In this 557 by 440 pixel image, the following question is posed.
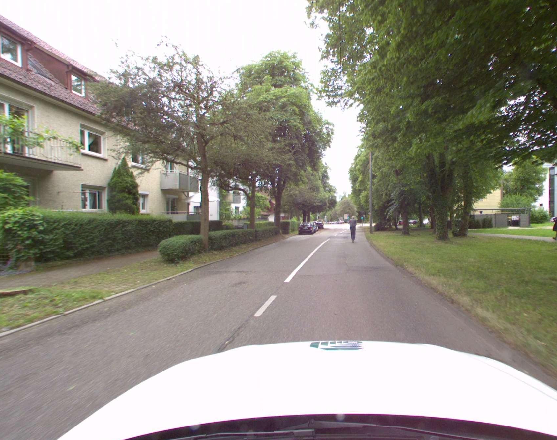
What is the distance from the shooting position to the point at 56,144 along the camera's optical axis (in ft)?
52.2

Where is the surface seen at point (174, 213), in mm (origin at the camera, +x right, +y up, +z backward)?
(-7821, 502, -26787)

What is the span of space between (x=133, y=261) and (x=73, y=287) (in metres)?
4.70

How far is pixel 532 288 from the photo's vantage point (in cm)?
571

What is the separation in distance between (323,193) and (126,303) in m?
54.0

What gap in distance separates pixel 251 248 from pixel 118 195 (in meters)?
7.41

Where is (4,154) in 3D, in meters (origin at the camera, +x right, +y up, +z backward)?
(-8.82, 2.12, -12.25)

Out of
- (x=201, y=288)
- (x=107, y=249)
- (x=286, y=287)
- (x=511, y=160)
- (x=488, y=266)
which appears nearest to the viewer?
(x=511, y=160)

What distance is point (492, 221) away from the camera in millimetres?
40478

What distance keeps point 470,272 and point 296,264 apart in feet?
19.2

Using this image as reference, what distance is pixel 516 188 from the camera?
66796mm

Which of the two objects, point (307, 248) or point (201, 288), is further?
point (307, 248)

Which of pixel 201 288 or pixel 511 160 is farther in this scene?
pixel 201 288

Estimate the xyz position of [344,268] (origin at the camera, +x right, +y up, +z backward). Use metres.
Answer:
(2.21, -1.55, -10.17)

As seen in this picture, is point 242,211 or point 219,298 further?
point 242,211

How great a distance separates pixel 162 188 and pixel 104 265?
42.7ft

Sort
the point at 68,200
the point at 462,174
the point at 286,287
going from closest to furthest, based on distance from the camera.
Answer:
the point at 286,287
the point at 68,200
the point at 462,174

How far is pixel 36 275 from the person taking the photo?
1030cm

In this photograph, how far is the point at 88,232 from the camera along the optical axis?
1308 centimetres

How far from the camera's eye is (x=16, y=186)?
1183cm

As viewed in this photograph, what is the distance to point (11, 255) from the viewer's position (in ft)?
35.2

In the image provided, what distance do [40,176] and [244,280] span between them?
1143cm

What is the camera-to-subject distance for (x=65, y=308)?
6.32m
